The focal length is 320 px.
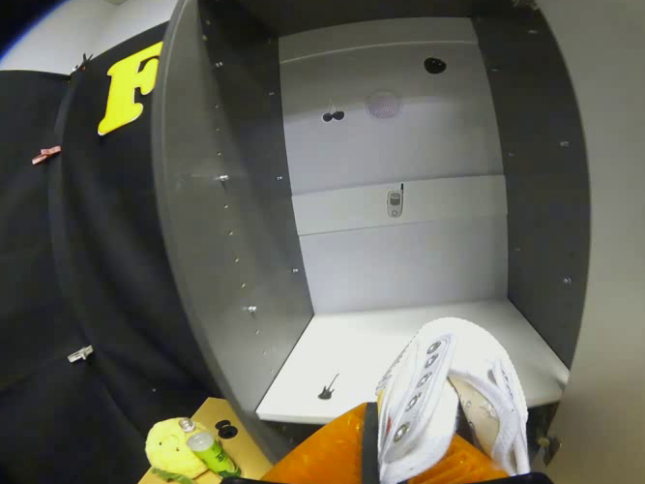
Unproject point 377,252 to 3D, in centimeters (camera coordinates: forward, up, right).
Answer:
(51.6, -1.9, 9.0)

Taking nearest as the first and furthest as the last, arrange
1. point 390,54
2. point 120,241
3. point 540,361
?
point 540,361 < point 390,54 < point 120,241

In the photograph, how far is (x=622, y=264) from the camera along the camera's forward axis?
5.79 inches

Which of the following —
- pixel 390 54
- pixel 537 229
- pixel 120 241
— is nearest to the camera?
pixel 537 229

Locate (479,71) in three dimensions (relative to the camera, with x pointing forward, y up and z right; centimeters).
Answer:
(40.8, 33.6, 23.5)

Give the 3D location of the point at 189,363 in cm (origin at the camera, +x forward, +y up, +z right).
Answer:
(75.1, -35.7, -37.9)

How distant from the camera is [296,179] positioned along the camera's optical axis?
521 millimetres

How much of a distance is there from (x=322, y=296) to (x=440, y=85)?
18.06 inches

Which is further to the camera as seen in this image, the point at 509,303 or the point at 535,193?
the point at 509,303

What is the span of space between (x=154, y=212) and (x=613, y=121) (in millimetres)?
823

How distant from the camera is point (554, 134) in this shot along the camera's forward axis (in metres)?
0.241

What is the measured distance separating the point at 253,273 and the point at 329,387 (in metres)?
0.170

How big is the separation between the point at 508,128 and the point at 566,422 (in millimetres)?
436

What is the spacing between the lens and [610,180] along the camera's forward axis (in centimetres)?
15.4

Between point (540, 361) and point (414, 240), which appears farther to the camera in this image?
point (414, 240)

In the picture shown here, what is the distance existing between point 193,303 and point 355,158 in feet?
1.190

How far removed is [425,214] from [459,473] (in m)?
0.458

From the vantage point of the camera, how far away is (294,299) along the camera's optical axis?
47.1 centimetres

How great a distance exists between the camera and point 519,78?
0.936 feet

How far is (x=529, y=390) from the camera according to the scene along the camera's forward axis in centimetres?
23.0

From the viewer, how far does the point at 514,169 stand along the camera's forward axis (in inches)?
14.69

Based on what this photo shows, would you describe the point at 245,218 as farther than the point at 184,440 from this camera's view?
No

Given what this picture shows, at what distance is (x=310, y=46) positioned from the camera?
46.1cm
